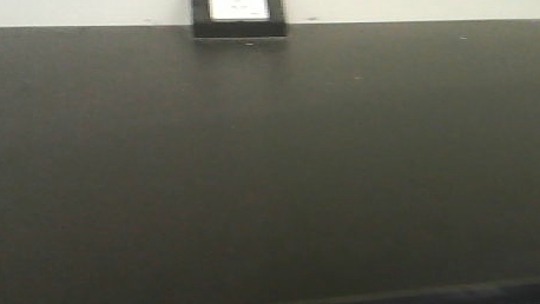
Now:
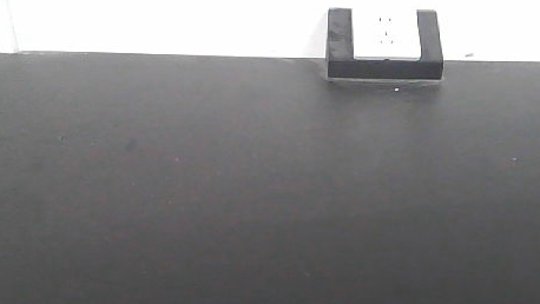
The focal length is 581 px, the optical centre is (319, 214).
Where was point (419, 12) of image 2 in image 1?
out of view
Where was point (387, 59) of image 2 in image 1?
[241, 20]
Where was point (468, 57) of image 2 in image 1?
[311, 20]
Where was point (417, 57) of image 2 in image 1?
[266, 18]
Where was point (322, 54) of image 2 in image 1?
[186, 20]
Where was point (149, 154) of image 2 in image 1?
[41, 94]
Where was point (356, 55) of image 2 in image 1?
[215, 18]
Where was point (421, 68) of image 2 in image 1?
[270, 27]
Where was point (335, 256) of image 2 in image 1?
[190, 143]
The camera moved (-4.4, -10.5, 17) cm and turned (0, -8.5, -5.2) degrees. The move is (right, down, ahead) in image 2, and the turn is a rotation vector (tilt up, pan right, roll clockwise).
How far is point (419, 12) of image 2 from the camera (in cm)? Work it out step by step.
Match in image 1: out of view, so can't triangulate
Depth by eye ~ 76.5 cm
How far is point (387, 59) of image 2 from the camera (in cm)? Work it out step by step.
Match in image 1: (241, 20)
Lens distortion: small
With the camera's turn undone = (241, 20) rotated by (0, 8.5, 5.2) degrees = (345, 19)
Shift in x = 345 - 387 = -42 px
Pixels from centre = 345 - 319 = 26 px
Depth = (focal length * move right - pixels from centre * move ahead) / shift = (581 * (-4.4) - 26 * 17) / (-42) = (-2556.4 - 442) / (-42) = -2998.4 / (-42) = 71.4 cm
